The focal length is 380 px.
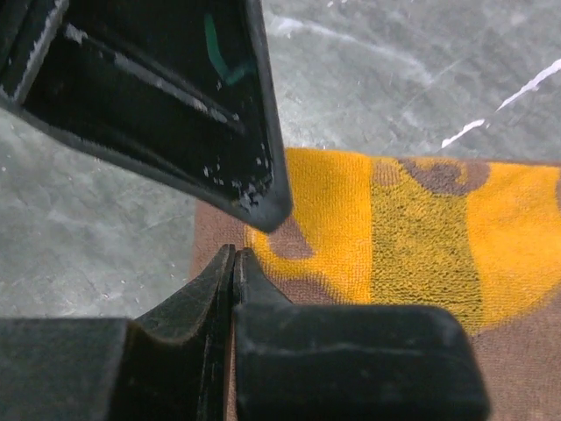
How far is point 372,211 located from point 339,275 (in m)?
0.032

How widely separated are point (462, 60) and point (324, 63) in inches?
3.21

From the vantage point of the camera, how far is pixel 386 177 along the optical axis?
17.8 centimetres

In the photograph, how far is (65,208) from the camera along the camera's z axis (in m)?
0.191

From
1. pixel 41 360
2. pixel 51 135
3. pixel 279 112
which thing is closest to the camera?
pixel 41 360

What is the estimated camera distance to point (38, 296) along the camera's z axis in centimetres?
17.9

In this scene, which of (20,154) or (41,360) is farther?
(20,154)

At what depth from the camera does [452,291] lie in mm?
168

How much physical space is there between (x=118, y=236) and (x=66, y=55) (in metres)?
0.125

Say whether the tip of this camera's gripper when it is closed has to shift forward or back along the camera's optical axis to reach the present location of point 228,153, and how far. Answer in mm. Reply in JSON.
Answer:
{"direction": "back", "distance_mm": 42}

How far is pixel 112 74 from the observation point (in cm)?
8.9

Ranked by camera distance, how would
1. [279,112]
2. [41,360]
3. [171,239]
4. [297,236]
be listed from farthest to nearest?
[279,112] > [171,239] > [297,236] > [41,360]

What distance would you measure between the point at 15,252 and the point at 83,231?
36 millimetres

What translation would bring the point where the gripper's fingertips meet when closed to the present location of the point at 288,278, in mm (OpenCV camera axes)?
(21, 12, 20)

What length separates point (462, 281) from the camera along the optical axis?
0.170m

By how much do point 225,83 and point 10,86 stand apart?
48 millimetres

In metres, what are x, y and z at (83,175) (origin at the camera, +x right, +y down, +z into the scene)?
(-0.106, -0.019, 0.196)

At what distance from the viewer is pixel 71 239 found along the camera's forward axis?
7.38 inches

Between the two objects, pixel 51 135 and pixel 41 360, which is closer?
pixel 41 360

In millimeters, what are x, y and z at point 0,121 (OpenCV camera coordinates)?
(-157, -50, 200)

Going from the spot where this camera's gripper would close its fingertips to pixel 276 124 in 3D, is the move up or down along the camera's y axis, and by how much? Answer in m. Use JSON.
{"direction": "up", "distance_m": 0.041}

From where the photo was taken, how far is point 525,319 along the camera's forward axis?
0.169 m

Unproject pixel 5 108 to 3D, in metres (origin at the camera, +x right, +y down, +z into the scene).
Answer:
(-0.060, -0.022, 0.078)

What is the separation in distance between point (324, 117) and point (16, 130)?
0.566 ft

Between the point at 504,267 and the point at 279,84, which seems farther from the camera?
the point at 279,84

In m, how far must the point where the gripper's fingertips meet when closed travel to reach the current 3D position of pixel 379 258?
0.064

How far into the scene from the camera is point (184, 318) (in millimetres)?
77
